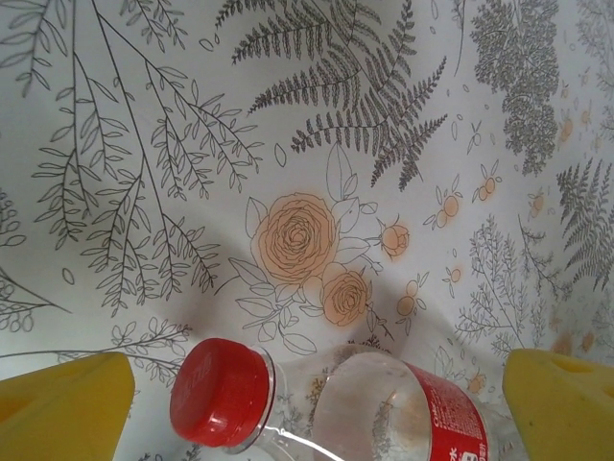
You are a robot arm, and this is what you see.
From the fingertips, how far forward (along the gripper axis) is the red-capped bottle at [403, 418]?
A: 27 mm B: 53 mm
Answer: A: 27 mm
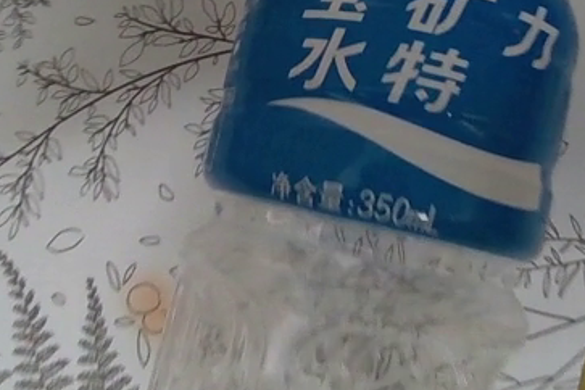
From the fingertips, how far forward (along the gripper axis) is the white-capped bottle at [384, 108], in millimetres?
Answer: 17 mm
